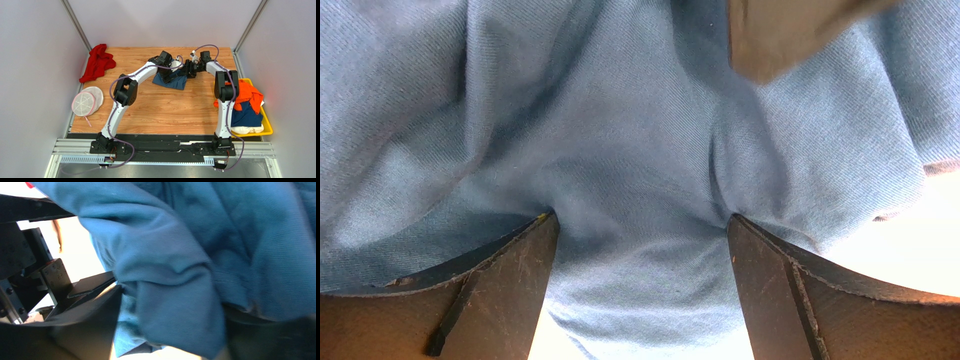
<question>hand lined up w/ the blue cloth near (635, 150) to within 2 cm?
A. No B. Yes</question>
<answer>A</answer>
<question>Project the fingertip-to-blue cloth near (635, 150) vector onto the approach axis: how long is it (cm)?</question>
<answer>1.2 cm</answer>
